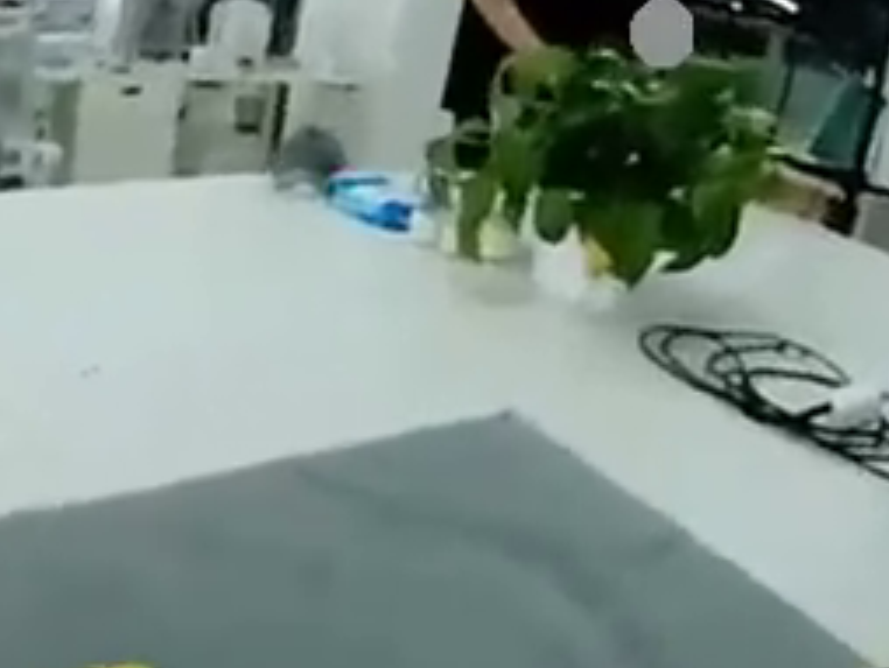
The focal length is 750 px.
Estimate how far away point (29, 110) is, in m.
1.95
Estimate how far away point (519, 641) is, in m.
0.36
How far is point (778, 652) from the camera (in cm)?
38.2
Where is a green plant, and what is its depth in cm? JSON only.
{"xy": [607, 148], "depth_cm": 73.0}
